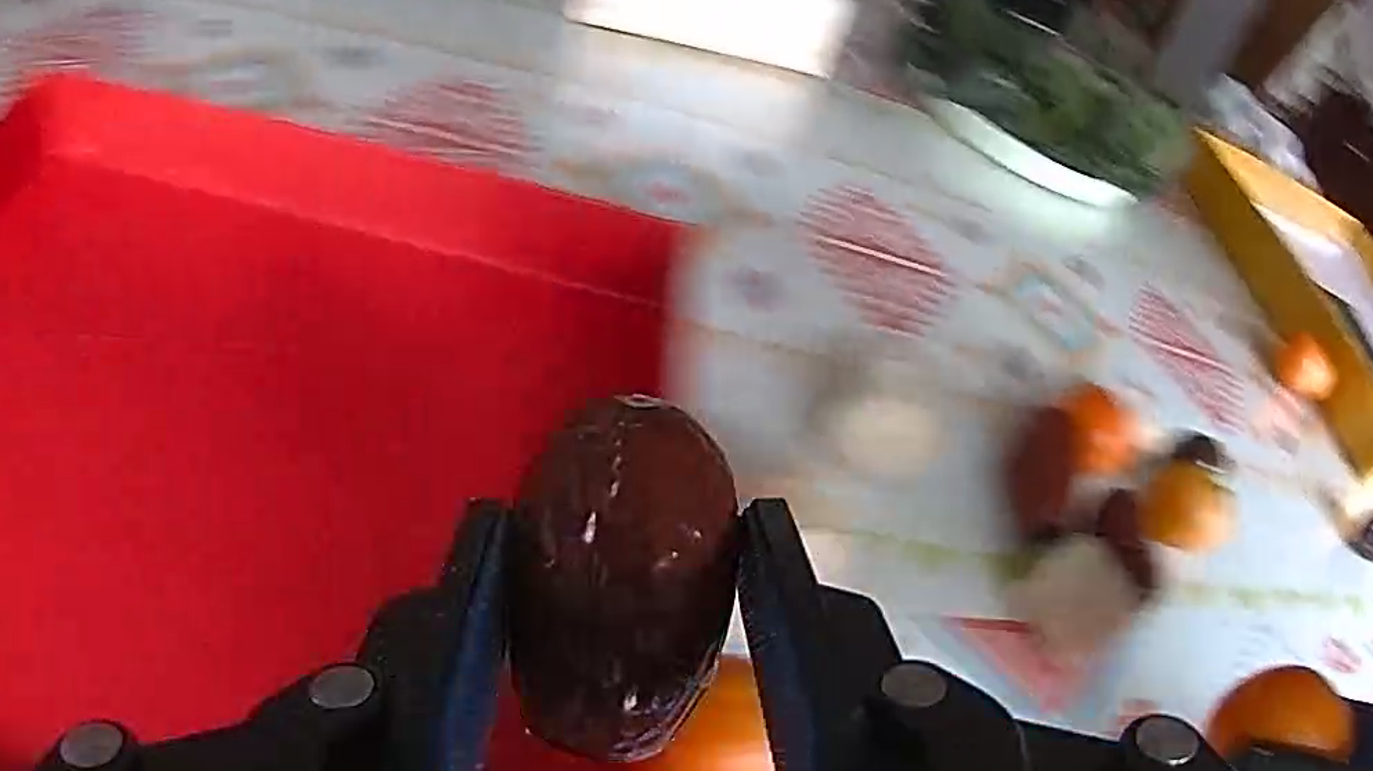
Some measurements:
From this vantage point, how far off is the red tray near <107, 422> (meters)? 0.194 meters
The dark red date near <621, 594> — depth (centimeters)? 10.0 centimeters
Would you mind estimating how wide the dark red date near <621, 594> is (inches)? 1.2 inches
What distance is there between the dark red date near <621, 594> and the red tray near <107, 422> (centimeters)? 16.7 centimeters
